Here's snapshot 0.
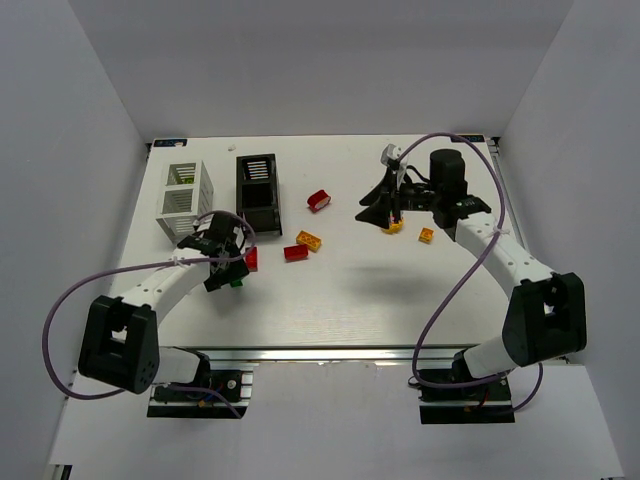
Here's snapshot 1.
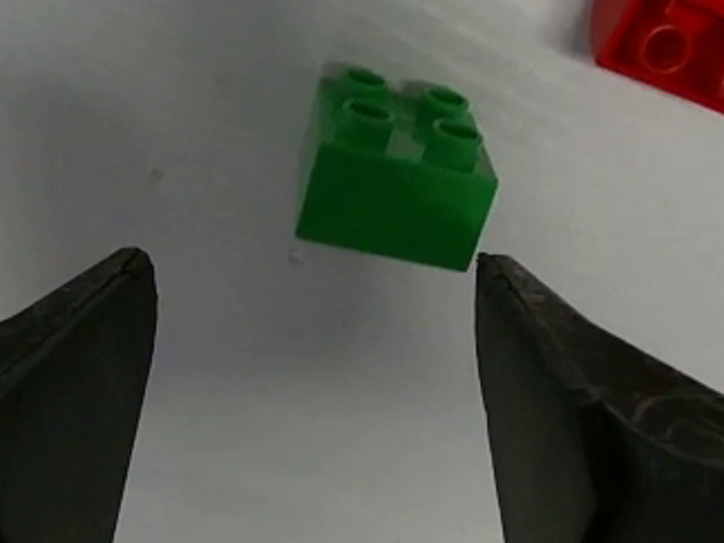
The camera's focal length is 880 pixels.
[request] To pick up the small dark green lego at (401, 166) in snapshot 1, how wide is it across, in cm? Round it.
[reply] 3 cm
